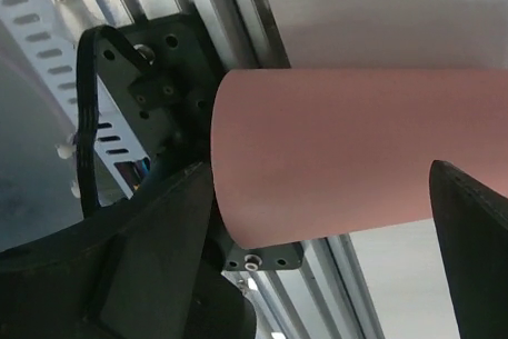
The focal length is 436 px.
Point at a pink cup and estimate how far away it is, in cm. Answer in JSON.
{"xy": [367, 149], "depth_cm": 16.3}
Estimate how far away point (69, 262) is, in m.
0.067
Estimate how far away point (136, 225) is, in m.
0.091
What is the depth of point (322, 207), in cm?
16.5
